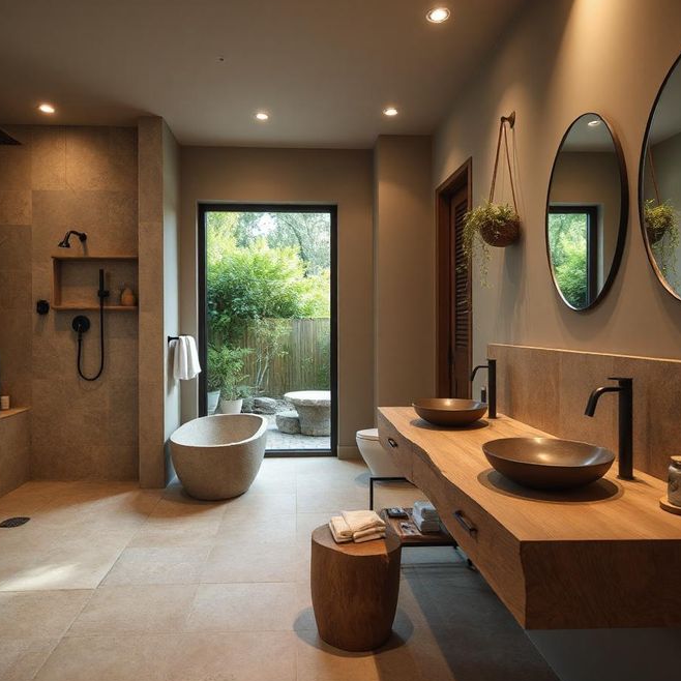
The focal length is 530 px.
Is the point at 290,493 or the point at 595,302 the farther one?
the point at 290,493

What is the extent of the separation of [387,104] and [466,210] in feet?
3.16

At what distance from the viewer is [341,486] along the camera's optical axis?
4114 mm

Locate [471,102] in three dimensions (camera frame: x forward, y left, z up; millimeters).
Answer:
(3443, -841, 1528)

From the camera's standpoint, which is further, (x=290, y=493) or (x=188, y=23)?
(x=290, y=493)

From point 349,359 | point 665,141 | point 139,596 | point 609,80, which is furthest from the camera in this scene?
point 349,359

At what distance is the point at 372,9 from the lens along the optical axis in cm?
271

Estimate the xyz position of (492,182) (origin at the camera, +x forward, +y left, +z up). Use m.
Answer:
(3.04, -0.86, 0.90)

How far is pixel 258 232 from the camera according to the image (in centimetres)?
495

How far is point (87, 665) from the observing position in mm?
1964

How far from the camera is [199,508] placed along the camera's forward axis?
3.67 metres

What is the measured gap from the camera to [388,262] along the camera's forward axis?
4529 millimetres

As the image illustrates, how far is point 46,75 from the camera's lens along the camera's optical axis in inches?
134

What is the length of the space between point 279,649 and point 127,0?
3.07m

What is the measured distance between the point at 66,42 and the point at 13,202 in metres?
1.73

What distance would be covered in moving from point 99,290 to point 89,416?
1.04m

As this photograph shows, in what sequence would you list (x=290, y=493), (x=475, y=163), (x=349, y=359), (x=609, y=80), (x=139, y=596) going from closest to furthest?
(x=609, y=80)
(x=139, y=596)
(x=475, y=163)
(x=290, y=493)
(x=349, y=359)

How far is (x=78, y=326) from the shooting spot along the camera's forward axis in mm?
4261

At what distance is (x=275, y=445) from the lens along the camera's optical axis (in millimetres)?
5066

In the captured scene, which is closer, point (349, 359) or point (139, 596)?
point (139, 596)

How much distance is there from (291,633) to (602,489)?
1.43 m

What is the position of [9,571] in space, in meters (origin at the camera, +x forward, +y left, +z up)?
(2.73, 1.74, -1.21)

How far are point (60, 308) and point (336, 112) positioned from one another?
2664 millimetres
